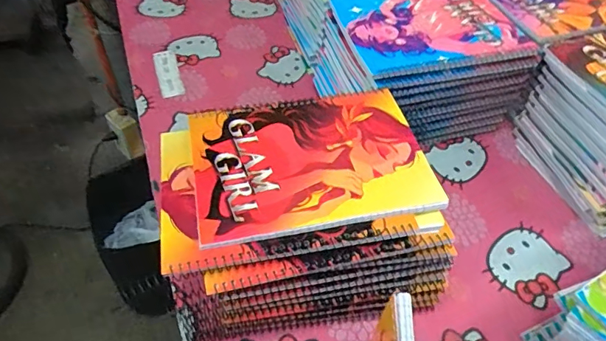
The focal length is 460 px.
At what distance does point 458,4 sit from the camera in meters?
0.56

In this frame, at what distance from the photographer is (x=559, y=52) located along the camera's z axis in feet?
1.66

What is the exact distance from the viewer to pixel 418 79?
1.606ft

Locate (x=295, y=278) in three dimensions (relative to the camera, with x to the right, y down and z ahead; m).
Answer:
(-0.006, 0.086, 0.367)

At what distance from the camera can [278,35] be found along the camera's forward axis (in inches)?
28.56

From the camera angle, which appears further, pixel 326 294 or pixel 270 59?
pixel 270 59

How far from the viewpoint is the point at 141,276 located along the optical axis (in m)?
1.11

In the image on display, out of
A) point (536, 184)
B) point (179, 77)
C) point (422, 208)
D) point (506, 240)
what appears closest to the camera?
point (422, 208)

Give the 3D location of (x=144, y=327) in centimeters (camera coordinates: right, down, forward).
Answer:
(-43.7, 43.3, 128.0)

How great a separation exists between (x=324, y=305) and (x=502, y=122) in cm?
35.2

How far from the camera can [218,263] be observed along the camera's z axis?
0.34 metres

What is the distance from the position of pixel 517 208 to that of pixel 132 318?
1.13m

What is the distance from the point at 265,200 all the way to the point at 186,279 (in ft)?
0.28

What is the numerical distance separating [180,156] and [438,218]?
0.740ft

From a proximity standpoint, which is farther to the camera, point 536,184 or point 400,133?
point 536,184

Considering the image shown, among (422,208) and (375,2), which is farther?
(375,2)

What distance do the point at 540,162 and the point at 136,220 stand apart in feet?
3.44

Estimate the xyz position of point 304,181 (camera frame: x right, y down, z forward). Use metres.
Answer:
(0.002, 0.009, 0.382)

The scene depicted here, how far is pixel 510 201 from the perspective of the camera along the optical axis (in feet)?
1.69

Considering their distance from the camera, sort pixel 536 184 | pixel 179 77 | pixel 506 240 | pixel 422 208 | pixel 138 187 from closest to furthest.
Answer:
pixel 422 208
pixel 506 240
pixel 536 184
pixel 179 77
pixel 138 187

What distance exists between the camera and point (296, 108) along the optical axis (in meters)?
0.44

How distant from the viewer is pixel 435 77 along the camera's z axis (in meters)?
0.49

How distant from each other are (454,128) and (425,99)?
0.251 ft
